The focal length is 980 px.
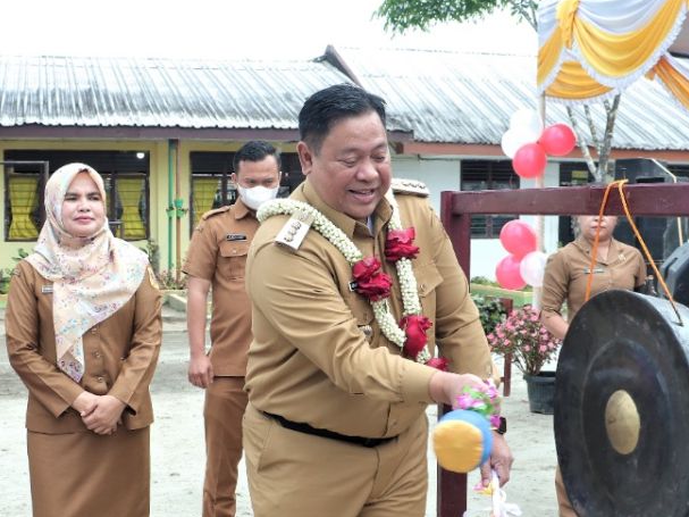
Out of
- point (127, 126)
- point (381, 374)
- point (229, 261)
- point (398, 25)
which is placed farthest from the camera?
point (398, 25)

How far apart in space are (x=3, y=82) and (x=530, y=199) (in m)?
15.7

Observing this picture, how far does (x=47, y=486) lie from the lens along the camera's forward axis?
126 inches

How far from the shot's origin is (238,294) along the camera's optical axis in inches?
172

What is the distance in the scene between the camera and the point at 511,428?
7004 millimetres

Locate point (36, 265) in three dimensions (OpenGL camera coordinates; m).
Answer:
(-1.02, -0.02, -3.23)

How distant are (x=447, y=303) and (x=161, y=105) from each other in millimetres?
13882

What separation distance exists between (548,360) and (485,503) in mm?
2838

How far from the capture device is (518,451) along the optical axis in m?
6.36

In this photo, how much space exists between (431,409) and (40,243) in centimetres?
509

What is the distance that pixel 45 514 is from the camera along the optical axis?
125 inches

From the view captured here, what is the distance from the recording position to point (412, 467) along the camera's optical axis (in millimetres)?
2574

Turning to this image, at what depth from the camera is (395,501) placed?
2.51m

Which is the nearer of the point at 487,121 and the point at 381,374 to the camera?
the point at 381,374

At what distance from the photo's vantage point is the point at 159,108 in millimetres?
15740

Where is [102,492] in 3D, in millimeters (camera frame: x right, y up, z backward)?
(-808, -781, -3221)

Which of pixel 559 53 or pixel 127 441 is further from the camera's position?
pixel 559 53

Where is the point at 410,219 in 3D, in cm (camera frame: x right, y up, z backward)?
(18, 10, -267)

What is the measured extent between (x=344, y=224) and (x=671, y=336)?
0.82 m

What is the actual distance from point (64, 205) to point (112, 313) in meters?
0.39

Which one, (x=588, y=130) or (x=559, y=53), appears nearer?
(x=559, y=53)

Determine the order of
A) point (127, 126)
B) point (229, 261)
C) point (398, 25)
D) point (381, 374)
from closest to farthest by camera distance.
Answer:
point (381, 374) → point (229, 261) → point (127, 126) → point (398, 25)

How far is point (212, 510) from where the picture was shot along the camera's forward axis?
4277 millimetres
